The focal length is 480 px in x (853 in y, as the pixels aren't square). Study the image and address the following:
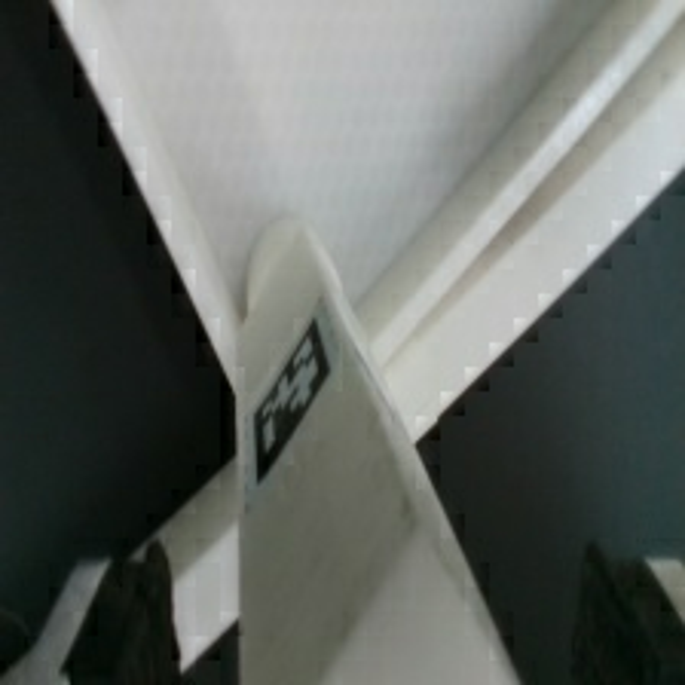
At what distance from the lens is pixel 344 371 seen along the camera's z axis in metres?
0.095

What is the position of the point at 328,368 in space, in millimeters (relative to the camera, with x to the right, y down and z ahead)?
(-4, 4, 100)

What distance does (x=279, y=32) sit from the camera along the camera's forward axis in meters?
0.172

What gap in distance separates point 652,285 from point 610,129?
7.7cm

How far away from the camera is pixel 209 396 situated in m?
0.192

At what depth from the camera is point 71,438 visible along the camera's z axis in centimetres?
18.3

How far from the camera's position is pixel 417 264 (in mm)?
186

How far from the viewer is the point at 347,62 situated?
0.585ft

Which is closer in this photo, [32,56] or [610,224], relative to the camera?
[32,56]

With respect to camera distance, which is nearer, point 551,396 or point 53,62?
point 53,62

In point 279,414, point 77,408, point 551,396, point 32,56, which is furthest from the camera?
point 551,396

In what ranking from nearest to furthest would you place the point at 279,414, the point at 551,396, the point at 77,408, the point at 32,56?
1. the point at 279,414
2. the point at 32,56
3. the point at 77,408
4. the point at 551,396

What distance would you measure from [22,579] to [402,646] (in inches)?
7.31

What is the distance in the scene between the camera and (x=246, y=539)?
0.094 meters

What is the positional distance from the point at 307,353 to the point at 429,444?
11.9 centimetres

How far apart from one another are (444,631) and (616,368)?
0.206 meters

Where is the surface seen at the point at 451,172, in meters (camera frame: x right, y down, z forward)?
(0.042, -0.037, 0.195)

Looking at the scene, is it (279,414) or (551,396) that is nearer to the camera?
(279,414)

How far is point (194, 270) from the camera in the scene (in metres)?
0.156

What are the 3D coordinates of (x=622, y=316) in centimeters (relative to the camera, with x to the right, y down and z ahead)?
(13.0, -0.5, 22.9)

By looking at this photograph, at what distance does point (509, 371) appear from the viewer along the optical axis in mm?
220

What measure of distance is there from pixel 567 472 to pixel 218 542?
0.168 metres
